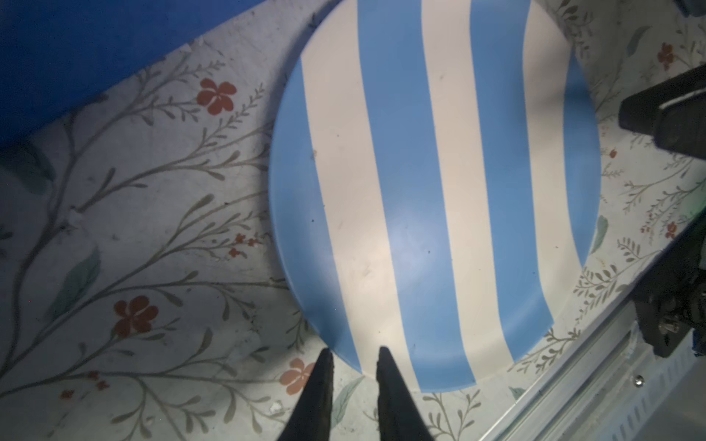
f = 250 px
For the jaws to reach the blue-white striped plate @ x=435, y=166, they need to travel 0.043 metres right, 0.054 metres up and 0.062 metres forward.
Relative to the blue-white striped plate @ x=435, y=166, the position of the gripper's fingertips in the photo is lower.
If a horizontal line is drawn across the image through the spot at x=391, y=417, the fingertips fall above it.
